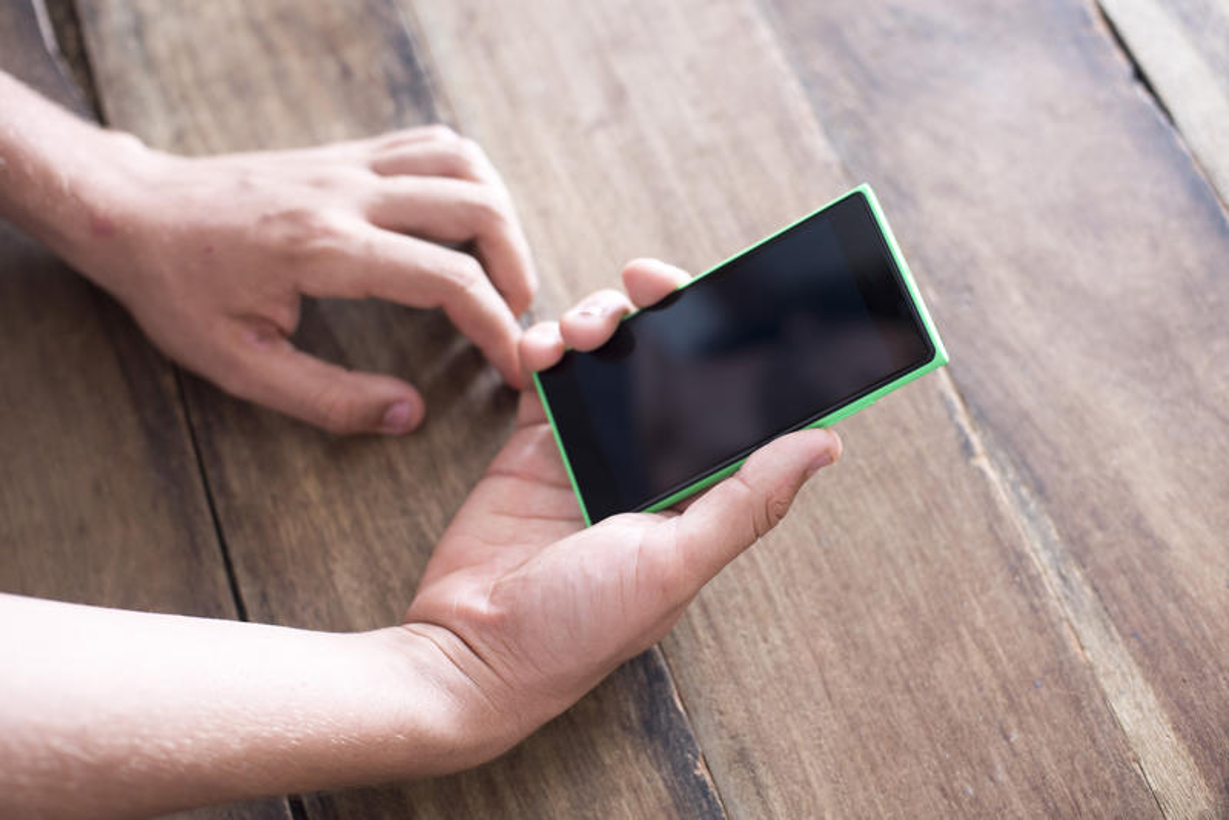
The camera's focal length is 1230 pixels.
Q: Distance of the smartphone from camera < 7 in?
A: No.
Q: Distance of pixel (60, 364) from camera < 50 in?
A: Yes.
Q: Distance of the green phone case from camera < 20 in?
A: Yes.
Q: Distance of pixel (1172, 553) from camera < 20 in?
A: Yes.
Q: Distance of pixel (601, 588) from camera < 10 in?
A: No.
Q: Distance of pixel (106, 548) from camera < 30 in?
A: Yes.
